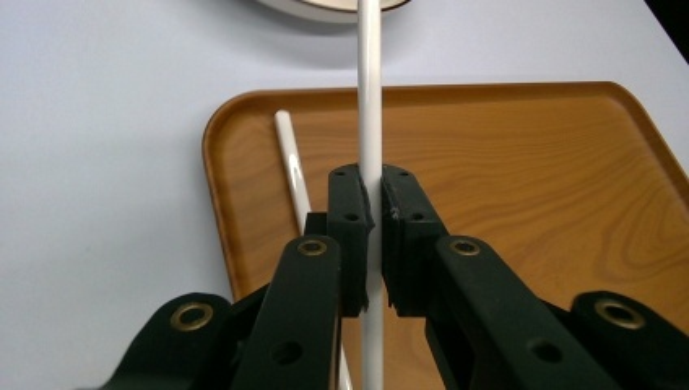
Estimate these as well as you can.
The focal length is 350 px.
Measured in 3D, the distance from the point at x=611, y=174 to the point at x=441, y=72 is 6.5 inches.
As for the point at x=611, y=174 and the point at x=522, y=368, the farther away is the point at x=611, y=174.
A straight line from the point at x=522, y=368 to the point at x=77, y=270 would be 5.8 inches long.
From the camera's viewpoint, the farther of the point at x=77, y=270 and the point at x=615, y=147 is the point at x=615, y=147.
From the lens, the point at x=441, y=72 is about 9.8 inches away.
